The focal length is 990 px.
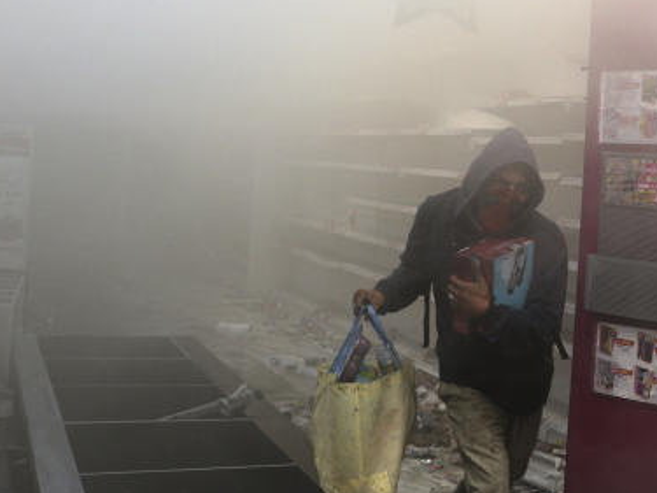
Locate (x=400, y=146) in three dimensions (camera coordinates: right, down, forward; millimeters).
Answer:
(805, -1114, 10898)

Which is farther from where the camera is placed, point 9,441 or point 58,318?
point 58,318

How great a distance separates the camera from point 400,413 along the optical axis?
13.3 ft

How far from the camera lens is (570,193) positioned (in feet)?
27.1

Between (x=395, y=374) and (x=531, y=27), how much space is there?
634 centimetres

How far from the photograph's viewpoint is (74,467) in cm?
472

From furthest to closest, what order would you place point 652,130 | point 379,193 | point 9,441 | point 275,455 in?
point 379,193, point 9,441, point 275,455, point 652,130

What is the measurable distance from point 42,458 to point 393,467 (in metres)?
1.76

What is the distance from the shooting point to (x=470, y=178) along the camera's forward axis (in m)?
4.65

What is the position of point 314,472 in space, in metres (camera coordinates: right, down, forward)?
(-0.05, 1.06, 4.77)

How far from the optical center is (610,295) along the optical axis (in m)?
4.26

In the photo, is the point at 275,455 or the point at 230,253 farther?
the point at 230,253

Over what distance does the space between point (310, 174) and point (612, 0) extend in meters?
9.42

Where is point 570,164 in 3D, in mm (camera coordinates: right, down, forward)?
(2084, -708, 8300)

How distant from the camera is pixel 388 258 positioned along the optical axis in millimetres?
10845

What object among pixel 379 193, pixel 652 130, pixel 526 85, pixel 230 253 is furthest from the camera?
pixel 230 253

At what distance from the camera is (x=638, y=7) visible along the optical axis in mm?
4076

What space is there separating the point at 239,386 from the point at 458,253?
230 centimetres

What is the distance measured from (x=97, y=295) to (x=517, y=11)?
7.23 meters

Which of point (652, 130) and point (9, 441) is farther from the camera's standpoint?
point (9, 441)

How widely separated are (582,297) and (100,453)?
2533mm

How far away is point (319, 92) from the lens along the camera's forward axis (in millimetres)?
14153

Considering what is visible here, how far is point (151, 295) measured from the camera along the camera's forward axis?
559 inches
